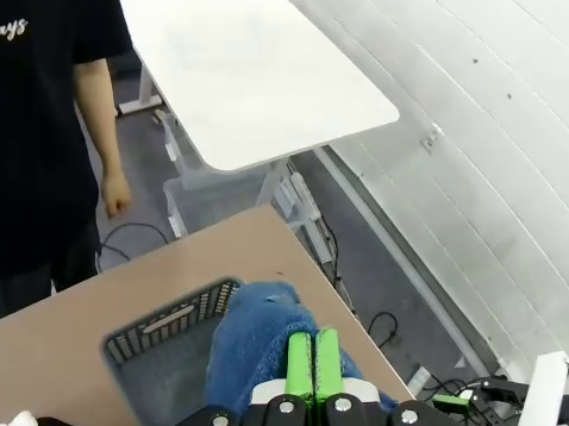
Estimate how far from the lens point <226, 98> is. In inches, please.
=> 39.7 in.
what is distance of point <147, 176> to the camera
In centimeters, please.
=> 187.7 cm.
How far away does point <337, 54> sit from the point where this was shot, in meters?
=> 1.250 m.
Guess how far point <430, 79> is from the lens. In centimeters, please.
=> 156.1 cm.
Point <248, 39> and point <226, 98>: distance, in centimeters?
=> 27.5 cm.
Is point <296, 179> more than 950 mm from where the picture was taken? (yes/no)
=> Yes.
